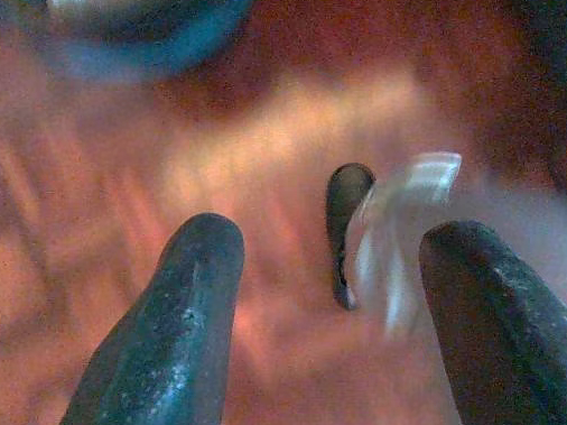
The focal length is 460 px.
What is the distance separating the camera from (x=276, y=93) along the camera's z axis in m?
0.62

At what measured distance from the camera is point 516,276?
72 mm

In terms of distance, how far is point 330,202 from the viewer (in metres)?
0.62

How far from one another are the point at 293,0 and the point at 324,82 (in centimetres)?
12.0

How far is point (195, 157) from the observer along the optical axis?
628mm

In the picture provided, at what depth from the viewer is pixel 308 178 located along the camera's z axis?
0.62 m

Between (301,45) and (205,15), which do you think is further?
(301,45)

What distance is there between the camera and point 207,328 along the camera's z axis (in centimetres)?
6.7

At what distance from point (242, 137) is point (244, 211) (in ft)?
0.34

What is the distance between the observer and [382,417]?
62.5cm

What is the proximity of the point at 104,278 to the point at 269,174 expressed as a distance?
27.2 cm

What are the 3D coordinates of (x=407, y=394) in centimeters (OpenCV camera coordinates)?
(17.3, 25.5, 62.2)

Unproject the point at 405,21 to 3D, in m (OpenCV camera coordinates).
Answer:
(0.167, -0.262, 0.614)

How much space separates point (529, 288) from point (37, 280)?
27.27 inches

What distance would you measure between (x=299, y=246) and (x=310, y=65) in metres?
0.25

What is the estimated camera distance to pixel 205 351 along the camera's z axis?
2.53 inches

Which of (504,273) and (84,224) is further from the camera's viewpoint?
(84,224)

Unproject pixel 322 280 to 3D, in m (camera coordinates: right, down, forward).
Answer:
(0.053, 0.095, 0.625)

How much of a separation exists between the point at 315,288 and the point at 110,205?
30.8cm

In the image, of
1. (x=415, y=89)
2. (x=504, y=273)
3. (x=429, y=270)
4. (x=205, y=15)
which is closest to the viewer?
(x=504, y=273)

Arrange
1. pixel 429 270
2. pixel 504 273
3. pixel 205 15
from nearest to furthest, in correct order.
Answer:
pixel 504 273 → pixel 429 270 → pixel 205 15

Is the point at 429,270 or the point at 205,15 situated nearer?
the point at 429,270

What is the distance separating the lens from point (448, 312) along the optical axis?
8.9 centimetres
